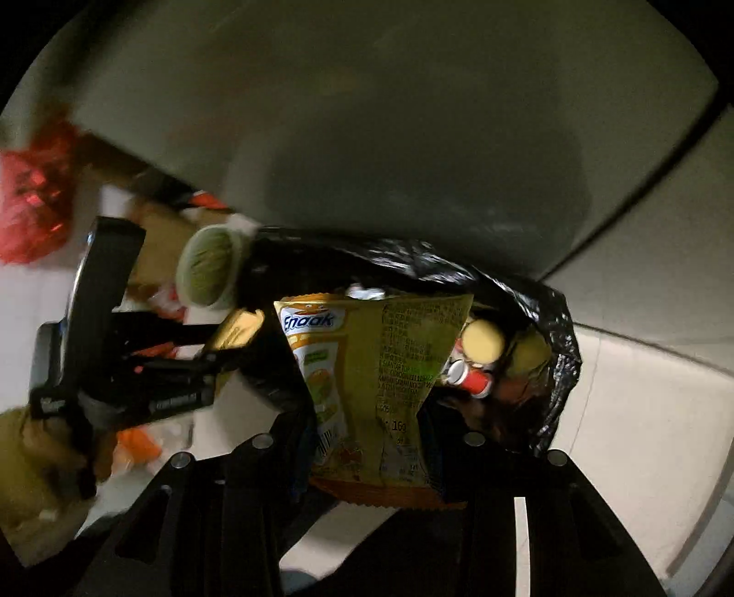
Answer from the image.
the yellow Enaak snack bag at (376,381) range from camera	97mm
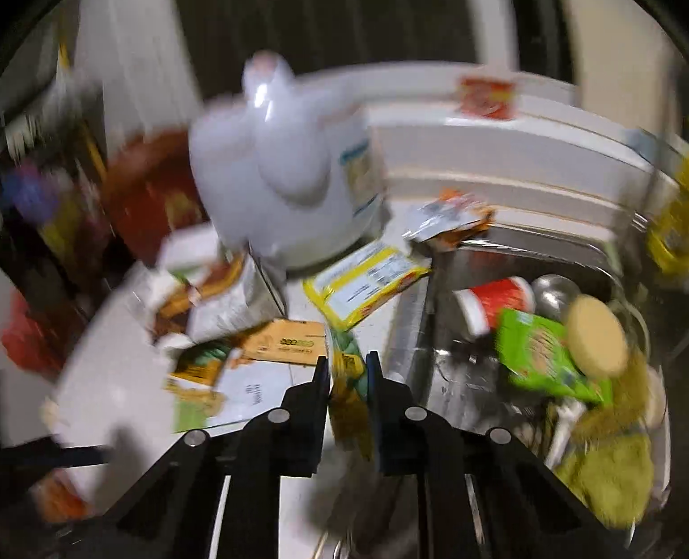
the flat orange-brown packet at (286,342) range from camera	234mm
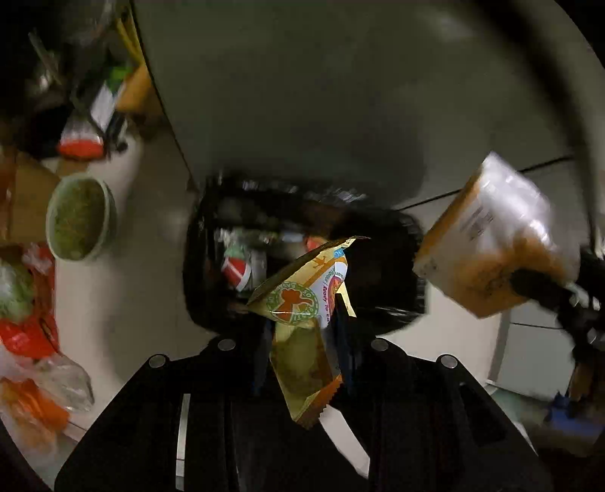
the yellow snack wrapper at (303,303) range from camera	95mm
